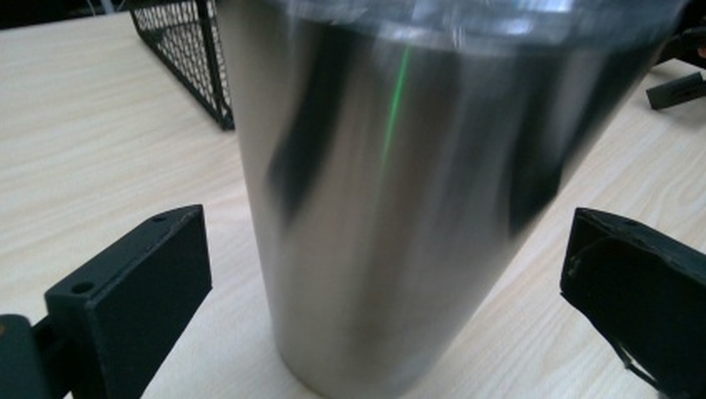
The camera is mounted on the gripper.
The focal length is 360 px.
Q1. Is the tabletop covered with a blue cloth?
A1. No, it's bare.

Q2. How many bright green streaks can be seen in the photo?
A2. There is one bright green streak.

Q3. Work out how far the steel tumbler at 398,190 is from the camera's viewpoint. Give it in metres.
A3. 0.068 metres.

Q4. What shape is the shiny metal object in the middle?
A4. A cylinder that tapers toward the bottom

